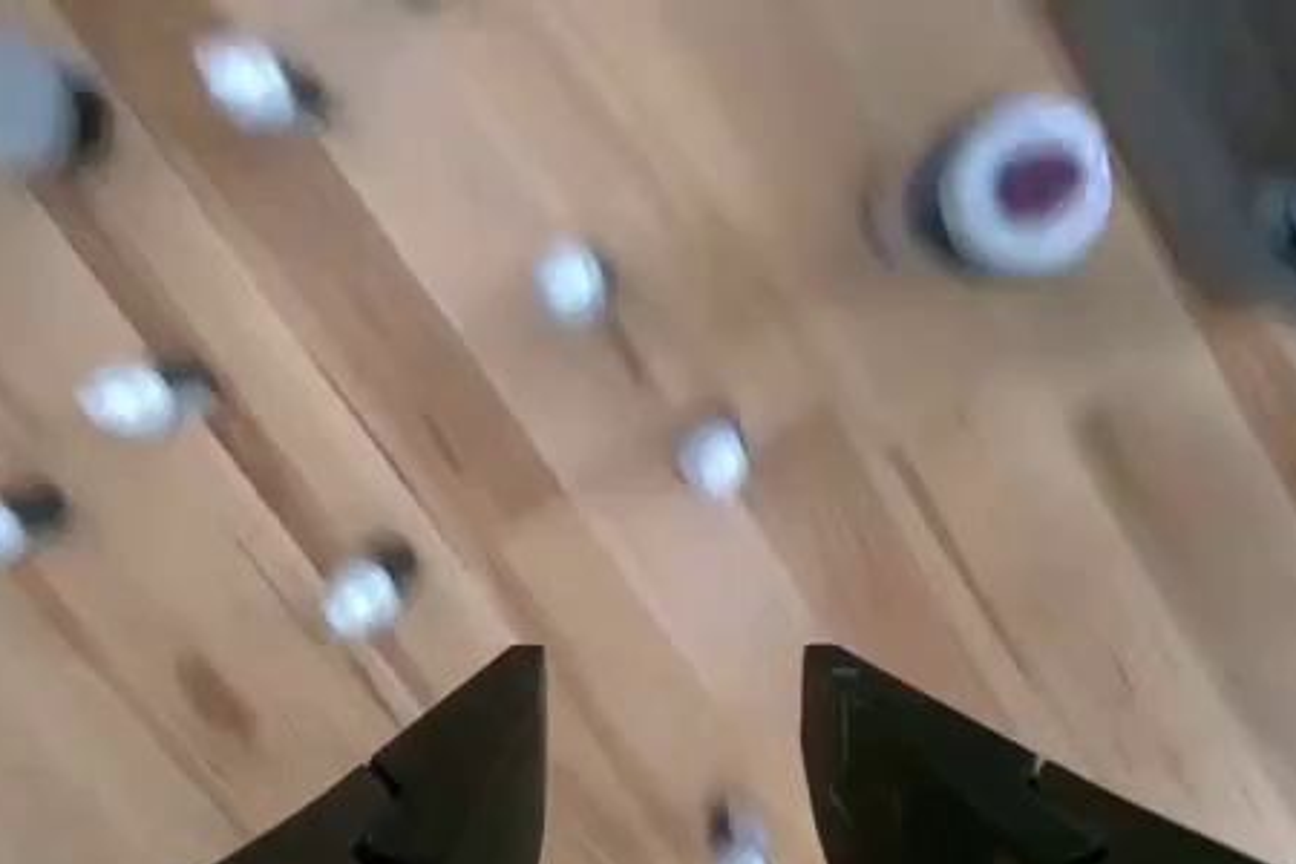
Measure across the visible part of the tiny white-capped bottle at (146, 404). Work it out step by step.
Actual size ~ 2.3 cm
Opposite edges: (146, 361), (146, 439)
Apparent size = 439 - 361 = 78 px
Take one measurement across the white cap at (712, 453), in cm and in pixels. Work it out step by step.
Actual size ~ 2.1 cm
Opposite edges: (712, 419), (712, 496)
Apparent size = 496 - 419 = 77 px
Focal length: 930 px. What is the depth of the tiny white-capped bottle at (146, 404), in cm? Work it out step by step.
Distance = focal length * actual size / apparent size = 930 * 2.3 / 78 = 27.4 cm
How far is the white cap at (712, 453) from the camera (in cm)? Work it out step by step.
Distance = focal length * actual size / apparent size = 930 * 2.1 / 77 = 25.4 cm
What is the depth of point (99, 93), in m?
0.278
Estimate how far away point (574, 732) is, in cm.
31.3
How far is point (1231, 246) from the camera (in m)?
0.249
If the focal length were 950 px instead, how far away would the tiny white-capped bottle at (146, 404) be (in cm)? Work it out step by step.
Distance = focal length * actual size / apparent size = 950 * 2.3 / 78 = 28.0 cm
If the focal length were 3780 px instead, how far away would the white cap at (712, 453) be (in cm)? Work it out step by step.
Distance = focal length * actual size / apparent size = 3780 * 2.1 / 77 = 103.1 cm
